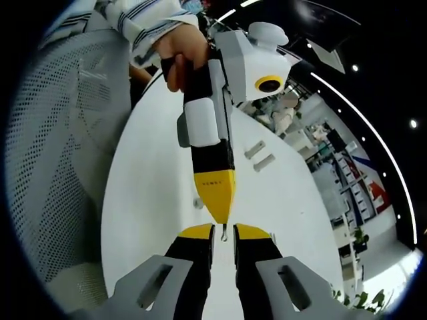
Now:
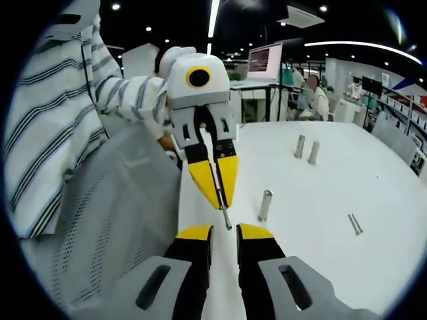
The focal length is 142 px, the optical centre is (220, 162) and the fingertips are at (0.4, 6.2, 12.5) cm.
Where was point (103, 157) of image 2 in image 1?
[64, 53]
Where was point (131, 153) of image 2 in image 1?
[93, 61]
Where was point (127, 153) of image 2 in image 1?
[89, 58]
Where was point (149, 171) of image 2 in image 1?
[98, 91]
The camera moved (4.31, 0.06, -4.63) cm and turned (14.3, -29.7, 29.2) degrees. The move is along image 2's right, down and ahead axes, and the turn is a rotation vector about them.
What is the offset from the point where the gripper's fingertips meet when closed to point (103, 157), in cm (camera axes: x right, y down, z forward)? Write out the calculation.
In image 1: (64, 53)
Lens distortion: too large to triangulate
Estimated depth ≈ 16.5 cm
Right of the camera ≈ -18.2 cm
Down from the camera ≈ -0.8 cm
Offset = (right, down, depth) − fingertips = (-18.2, -0.8, 16.5) − (0.4, 6.2, 12.5) = (-18.6, -7.0, 4.0) cm
Between the fingers? no
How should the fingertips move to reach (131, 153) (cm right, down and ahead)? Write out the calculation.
In image 1: (93, 61)
Lens distortion: too large to triangulate
Estimated depth ≈ 22.0 cm
Right of the camera ≈ -16.2 cm
Down from the camera ≈ -1.7 cm
Offset = (right, down, depth) − fingertips = (-16.2, -1.7, 22.0) − (0.4, 6.2, 12.5) = (-16.6, -7.9, 9.5) cm
Between the fingers? no
